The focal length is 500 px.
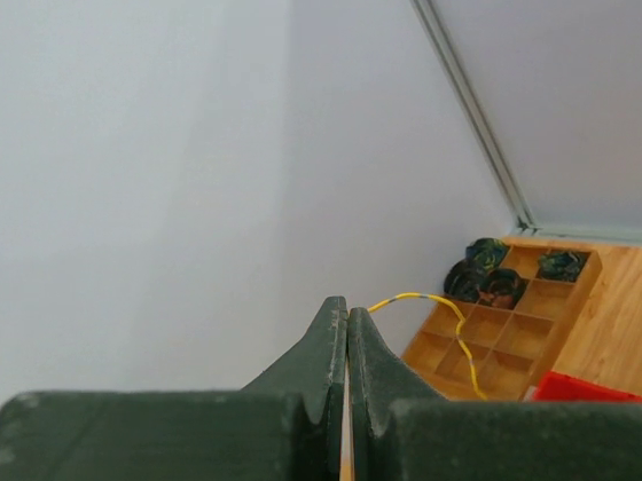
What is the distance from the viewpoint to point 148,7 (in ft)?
2.17

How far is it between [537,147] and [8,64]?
2.938 feet

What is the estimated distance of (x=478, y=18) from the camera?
2.880ft

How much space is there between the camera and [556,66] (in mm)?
845

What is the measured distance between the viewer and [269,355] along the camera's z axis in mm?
806

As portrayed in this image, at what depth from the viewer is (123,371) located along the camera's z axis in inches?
26.65

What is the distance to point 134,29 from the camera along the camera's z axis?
0.66m

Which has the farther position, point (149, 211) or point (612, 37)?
point (612, 37)

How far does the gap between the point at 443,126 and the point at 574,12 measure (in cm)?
30.8

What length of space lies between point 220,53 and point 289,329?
1.436ft

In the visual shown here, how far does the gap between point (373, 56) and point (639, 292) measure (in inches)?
24.43

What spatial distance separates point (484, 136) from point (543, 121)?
133 millimetres

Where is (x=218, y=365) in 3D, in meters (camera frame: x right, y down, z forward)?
(-0.154, 0.190, 0.756)

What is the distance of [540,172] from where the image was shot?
103.0 cm

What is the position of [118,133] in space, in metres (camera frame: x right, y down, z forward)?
(-0.259, -0.138, 0.654)

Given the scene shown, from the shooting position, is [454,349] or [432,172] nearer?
[454,349]

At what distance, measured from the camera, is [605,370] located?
74.7 centimetres

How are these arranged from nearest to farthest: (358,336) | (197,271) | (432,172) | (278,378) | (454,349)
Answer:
(278,378) < (358,336) < (197,271) < (454,349) < (432,172)

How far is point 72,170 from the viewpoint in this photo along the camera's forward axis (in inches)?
24.67

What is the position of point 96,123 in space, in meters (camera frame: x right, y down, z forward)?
(-0.280, -0.147, 0.639)

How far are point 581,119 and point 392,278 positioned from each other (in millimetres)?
455

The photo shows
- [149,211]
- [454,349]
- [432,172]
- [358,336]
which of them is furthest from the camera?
[432,172]

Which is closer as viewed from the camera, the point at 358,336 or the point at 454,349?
the point at 358,336
